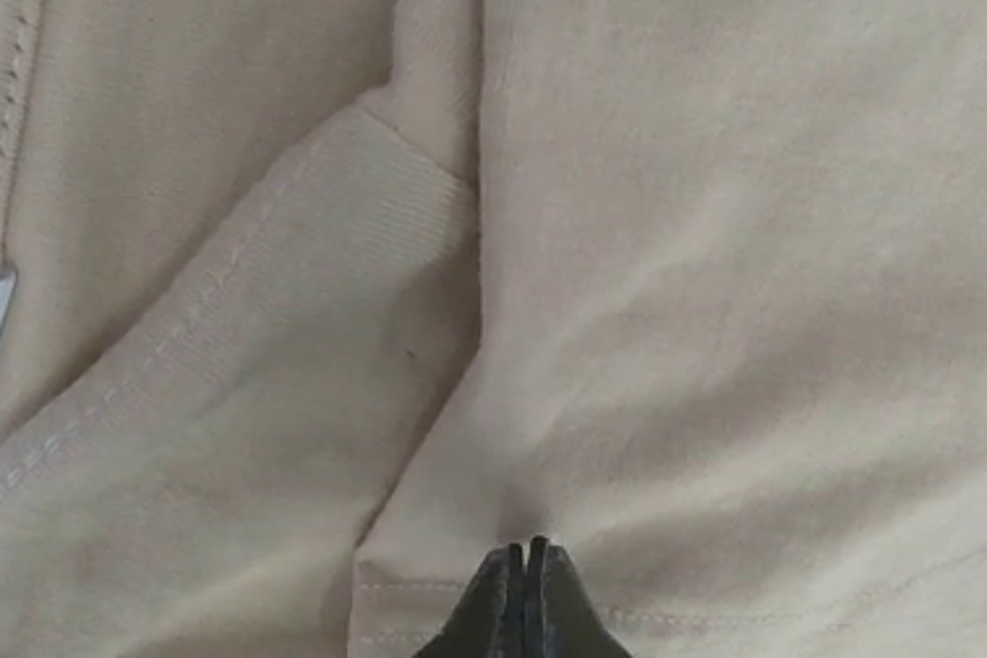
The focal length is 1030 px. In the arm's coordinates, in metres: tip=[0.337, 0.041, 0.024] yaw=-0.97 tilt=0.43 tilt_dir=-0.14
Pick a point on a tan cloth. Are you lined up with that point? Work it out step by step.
Tan cloth: pixel (829, 228)
Going straight down, the gripper lands at: (515, 554)
Error right in the image: about 0.046 m
Error up in the image: about 0.045 m
Image right, in the arm's axes = (cos(yaw), sin(yaw)) = (cos(-0.97), sin(-0.97)) = (0.565, -0.825)
Image up, in the arm's axes = (-sin(yaw), cos(yaw)) = (0.825, 0.565)
Move = error right * image right + error up * image up = 0.046 * (0.565, -0.825) + 0.045 * (0.825, 0.565) = (0.063, -0.013) m
Target = tip + move = (0.337, 0.041) + (0.063, -0.013) = (0.400, 0.028) m
Distance to move = sqrt(0.063^2 + (-0.013)^2) = 0.064 m
Lined up (within 0.02 m)? 0.064 >= 0.02, so no
